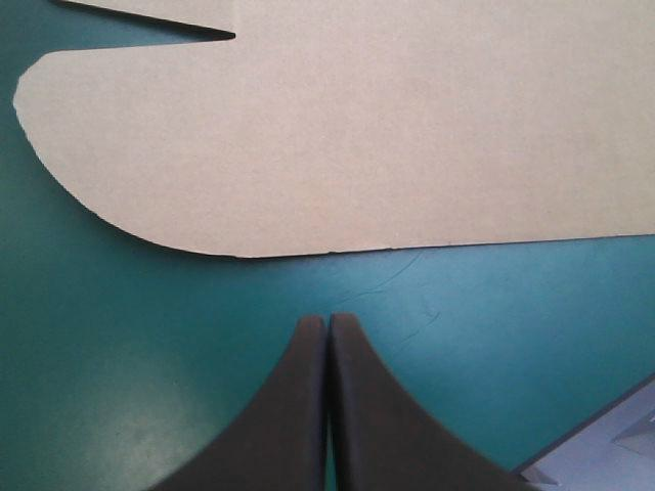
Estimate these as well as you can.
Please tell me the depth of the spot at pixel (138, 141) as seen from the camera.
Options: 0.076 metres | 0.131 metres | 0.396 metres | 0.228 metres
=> 0.228 metres
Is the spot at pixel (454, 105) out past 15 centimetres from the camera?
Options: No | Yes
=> Yes
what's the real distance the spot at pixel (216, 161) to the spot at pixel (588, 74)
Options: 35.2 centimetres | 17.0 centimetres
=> 17.0 centimetres
